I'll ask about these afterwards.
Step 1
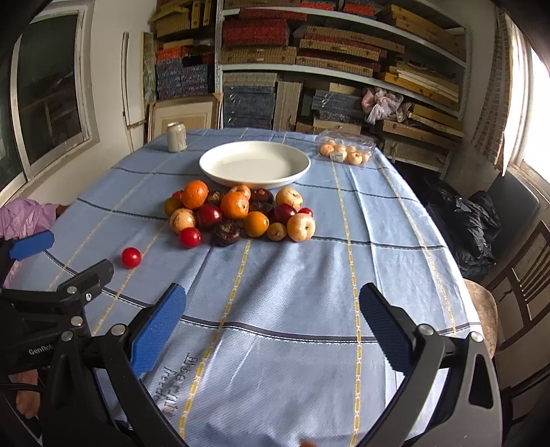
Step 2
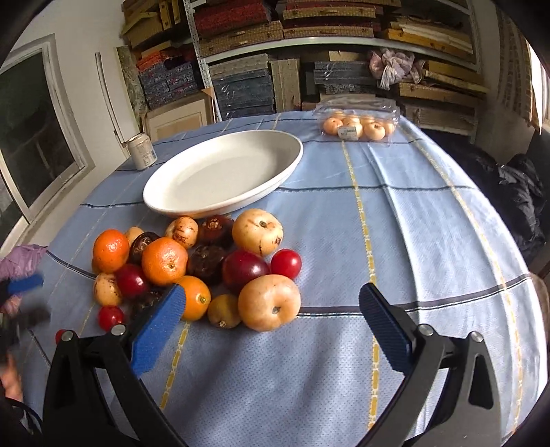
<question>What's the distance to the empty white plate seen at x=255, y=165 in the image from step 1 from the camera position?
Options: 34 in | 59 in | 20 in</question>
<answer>20 in</answer>
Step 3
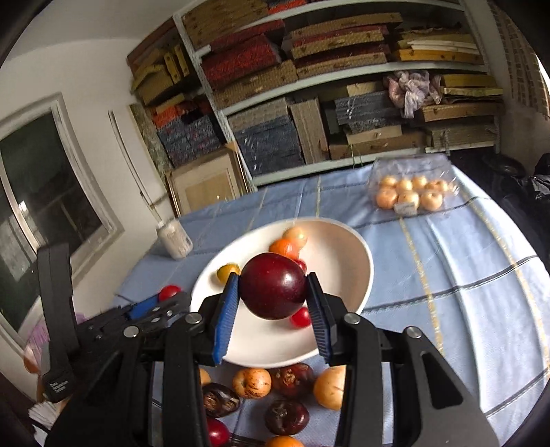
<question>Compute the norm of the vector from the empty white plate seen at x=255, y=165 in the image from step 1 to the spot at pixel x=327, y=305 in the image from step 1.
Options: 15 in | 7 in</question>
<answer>15 in</answer>
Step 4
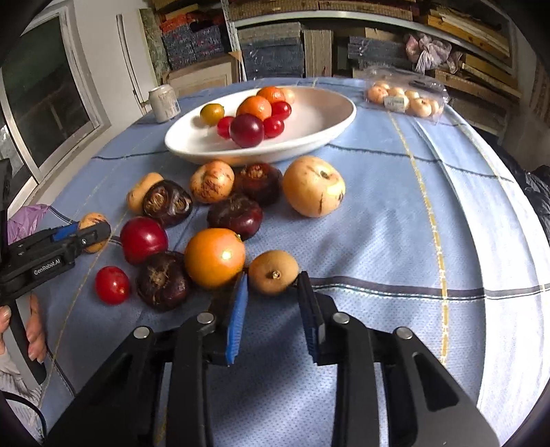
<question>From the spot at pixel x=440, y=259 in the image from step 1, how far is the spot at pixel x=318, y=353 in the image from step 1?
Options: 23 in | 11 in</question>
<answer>11 in</answer>
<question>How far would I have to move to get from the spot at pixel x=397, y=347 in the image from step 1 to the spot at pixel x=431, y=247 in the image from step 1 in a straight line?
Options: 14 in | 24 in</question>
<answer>14 in</answer>
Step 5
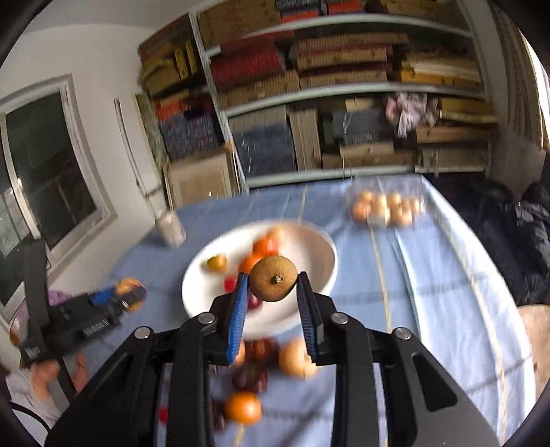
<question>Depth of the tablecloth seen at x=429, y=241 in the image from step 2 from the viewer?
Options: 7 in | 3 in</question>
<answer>7 in</answer>
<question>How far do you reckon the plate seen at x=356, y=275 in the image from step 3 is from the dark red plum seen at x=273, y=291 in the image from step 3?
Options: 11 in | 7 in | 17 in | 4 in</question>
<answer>7 in</answer>
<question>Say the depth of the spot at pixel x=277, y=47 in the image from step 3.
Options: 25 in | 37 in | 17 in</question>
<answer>37 in</answer>
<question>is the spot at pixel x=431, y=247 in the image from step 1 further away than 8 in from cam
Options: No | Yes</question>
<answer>Yes</answer>
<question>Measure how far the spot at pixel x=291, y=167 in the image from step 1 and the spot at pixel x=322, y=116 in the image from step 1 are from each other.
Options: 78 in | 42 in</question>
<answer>42 in</answer>
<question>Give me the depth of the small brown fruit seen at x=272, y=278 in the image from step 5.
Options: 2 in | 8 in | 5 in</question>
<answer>5 in</answer>
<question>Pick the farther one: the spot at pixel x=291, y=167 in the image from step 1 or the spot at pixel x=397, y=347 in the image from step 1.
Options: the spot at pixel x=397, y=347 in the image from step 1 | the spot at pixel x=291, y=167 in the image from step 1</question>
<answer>the spot at pixel x=291, y=167 in the image from step 1</answer>
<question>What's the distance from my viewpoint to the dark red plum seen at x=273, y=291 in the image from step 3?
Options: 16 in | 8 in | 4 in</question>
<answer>4 in</answer>
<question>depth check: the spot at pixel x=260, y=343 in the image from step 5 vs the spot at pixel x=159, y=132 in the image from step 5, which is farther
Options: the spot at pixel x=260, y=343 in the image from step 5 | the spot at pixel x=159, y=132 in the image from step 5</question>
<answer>the spot at pixel x=159, y=132 in the image from step 5</answer>
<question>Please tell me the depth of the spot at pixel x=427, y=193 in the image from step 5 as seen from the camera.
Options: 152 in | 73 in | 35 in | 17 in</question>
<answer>17 in</answer>
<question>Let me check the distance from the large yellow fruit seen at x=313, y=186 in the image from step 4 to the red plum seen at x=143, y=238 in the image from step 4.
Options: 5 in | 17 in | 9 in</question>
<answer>5 in</answer>
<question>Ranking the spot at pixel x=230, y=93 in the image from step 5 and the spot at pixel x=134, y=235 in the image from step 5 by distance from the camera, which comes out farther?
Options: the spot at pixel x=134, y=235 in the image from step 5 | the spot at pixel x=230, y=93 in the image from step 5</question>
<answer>the spot at pixel x=134, y=235 in the image from step 5</answer>
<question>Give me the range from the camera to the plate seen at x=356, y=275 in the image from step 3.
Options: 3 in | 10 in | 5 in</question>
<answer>10 in</answer>
